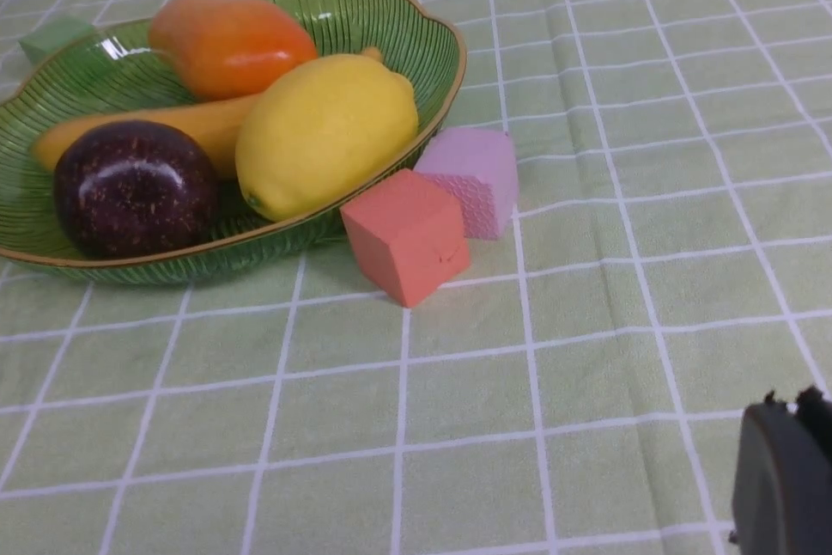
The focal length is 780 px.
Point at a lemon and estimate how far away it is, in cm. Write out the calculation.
Pixel: (329, 128)
Endpoints: (237, 177), (409, 82)
Apparent span = √((409 - 237)² + (177 - 82)²) = 196 px
Actual span ≈ 8.6 cm
Distance = focal length · actual span / apparent span = 780 · 8.6 / 196 = 34.2 cm
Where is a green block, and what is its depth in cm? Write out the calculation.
Pixel: (66, 27)
Endpoints: (25, 53), (81, 20)
Apparent span = √((81 - 25)² + (53 - 20)²) = 65 px
Actual span ≈ 3.9 cm
Distance = focal length · actual span / apparent span = 780 · 3.9 / 65 = 46.8 cm
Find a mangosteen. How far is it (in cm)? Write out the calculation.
Pixel: (135, 175)
Endpoints: (127, 120), (144, 254)
Apparent span = √((144 - 127)² + (254 - 120)²) = 135 px
Actual span ≈ 5.4 cm
Distance = focal length · actual span / apparent span = 780 · 5.4 / 135 = 31.2 cm
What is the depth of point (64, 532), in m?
0.259
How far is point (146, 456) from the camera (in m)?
0.277
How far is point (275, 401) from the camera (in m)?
0.288
